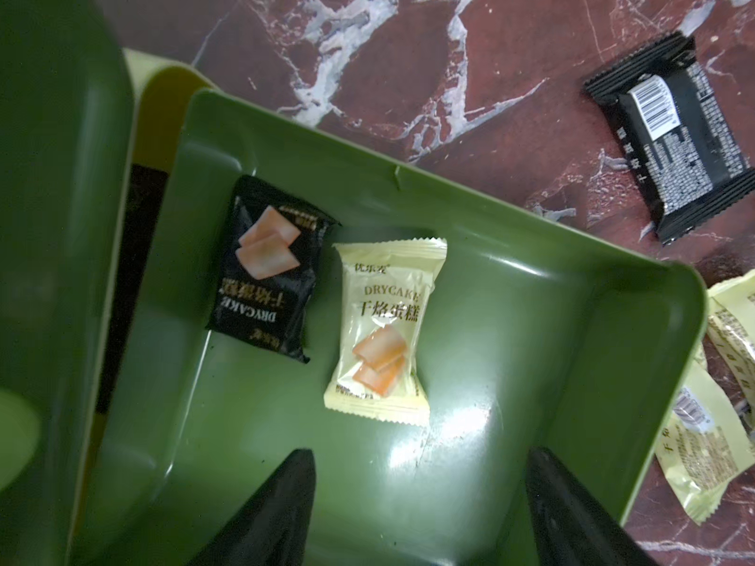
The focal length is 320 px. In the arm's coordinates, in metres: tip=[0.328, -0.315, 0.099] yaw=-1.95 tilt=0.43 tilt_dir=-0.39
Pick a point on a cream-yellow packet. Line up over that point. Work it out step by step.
Cream-yellow packet: pixel (708, 449)
Going straight down, the gripper lands at: (418, 385)
Error right in the picture: about 0.138 m
Error up in the picture: about -0.029 m
Picture right, in the arm's axes = (cos(yaw), sin(yaw)) = (cos(-1.95), sin(-1.95)) = (-0.370, -0.929)
Picture up, in the arm's axes = (-sin(yaw), cos(yaw)) = (0.929, -0.370)
Move = error right * picture right + error up * picture up = 0.138 * (-0.370, -0.929) + (-0.029) * (0.929, -0.370) = (-0.078, -0.117) m
Goal = tip + move = (0.328, -0.315) + (-0.078, -0.117) = (0.250, -0.432) m
Distance to move = sqrt((-0.078)^2 + (-0.117)^2) = 0.141 m
Already lined up (within 0.02 m)? 0.141 >= 0.02, so no
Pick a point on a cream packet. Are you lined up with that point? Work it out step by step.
Cream packet: pixel (374, 387)
Going straight down, the gripper lands at: (418, 385)
Error right in the picture: about -0.022 m
Error up in the picture: about -0.001 m
Picture right, in the arm's axes = (cos(yaw), sin(yaw)) = (cos(-1.95), sin(-1.95)) = (-0.370, -0.929)
Picture up, in the arm's axes = (-sin(yaw), cos(yaw)) = (0.929, -0.370)
Move = error right * picture right + error up * picture up = -0.022 * (-0.370, -0.929) + (-0.001) * (0.929, -0.370) = (0.007, 0.021) m
Goal = tip + move = (0.328, -0.315) + (0.007, 0.021) = (0.335, -0.294) m
Distance to move = sqrt(0.007^2 + 0.021^2) = 0.022 m
Lined up (within 0.02 m)? 0.022 >= 0.02, so no
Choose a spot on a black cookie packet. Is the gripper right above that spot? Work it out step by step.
Black cookie packet: pixel (276, 228)
Going straight down, the gripper lands at: (418, 385)
Error right in the picture: about -0.066 m
Error up in the picture: about 0.072 m
Picture right, in the arm's axes = (cos(yaw), sin(yaw)) = (cos(-1.95), sin(-1.95)) = (-0.370, -0.929)
Picture up, in the arm's axes = (-sin(yaw), cos(yaw)) = (0.929, -0.370)
Move = error right * picture right + error up * picture up = -0.066 * (-0.370, -0.929) + 0.072 * (0.929, -0.370) = (0.091, 0.035) m
Goal = tip + move = (0.328, -0.315) + (0.091, 0.035) = (0.419, -0.280) m
Distance to move = sqrt(0.091^2 + 0.035^2) = 0.097 m
Lined up (within 0.02 m)? 0.097 >= 0.02, so no
